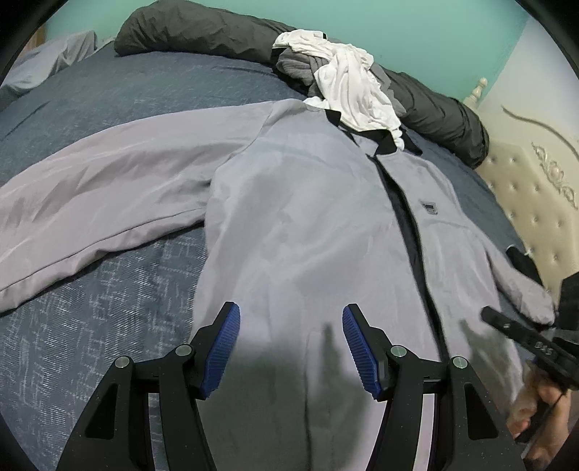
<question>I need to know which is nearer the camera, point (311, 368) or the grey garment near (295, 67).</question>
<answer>Closer: point (311, 368)</answer>
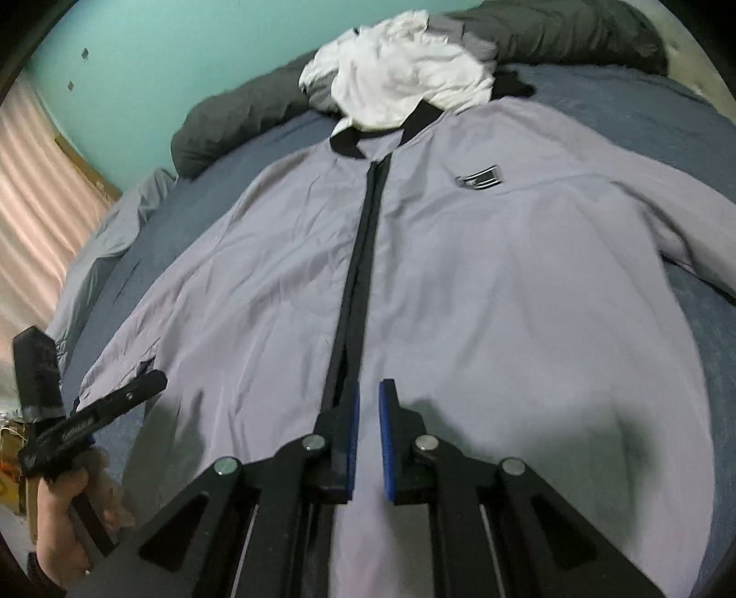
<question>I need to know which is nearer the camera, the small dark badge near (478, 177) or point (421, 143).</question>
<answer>Closer: the small dark badge near (478, 177)</answer>
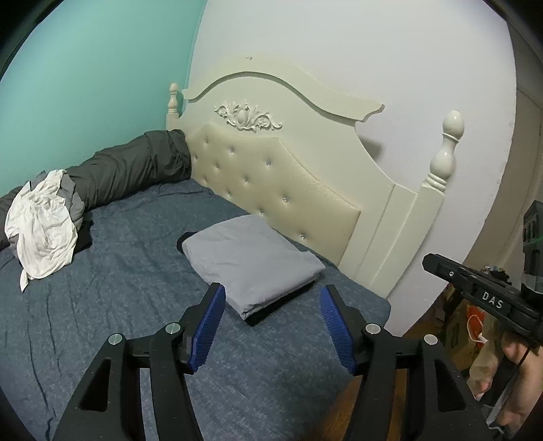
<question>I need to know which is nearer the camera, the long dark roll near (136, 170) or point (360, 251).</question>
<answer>Closer: point (360, 251)</answer>
